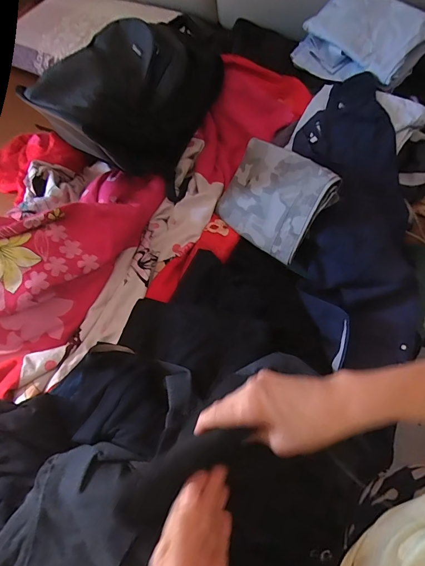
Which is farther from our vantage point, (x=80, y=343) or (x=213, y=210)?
(x=213, y=210)

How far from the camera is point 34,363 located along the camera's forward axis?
696 mm

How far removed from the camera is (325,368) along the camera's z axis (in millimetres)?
671

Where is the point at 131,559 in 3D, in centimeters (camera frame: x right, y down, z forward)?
(-10.8, 36.9, 49.0)

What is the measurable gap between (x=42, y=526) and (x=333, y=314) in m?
0.595

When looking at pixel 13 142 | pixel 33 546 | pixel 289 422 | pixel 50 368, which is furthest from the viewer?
pixel 13 142

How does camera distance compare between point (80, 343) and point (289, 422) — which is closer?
point (289, 422)

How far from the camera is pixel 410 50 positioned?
0.774m

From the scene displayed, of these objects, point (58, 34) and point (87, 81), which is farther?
point (58, 34)

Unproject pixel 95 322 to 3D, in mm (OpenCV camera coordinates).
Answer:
(-234, 80, 735)

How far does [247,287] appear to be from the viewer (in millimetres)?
749

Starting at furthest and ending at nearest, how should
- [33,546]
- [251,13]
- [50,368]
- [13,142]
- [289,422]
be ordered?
[251,13] → [13,142] → [50,368] → [33,546] → [289,422]

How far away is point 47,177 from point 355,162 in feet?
2.332

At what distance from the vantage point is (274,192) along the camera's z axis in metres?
0.793

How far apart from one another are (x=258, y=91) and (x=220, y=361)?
0.677 metres

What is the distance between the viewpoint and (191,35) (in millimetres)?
906

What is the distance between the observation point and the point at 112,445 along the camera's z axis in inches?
22.67

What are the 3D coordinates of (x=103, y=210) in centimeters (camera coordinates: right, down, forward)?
(-22.4, -15.0, 75.6)

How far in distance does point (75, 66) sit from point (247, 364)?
0.657 meters

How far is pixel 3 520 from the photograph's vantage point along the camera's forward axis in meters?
0.583

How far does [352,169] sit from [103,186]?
21.60 inches

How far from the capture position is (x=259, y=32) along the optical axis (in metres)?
1.106

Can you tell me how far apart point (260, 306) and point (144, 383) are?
26.2cm
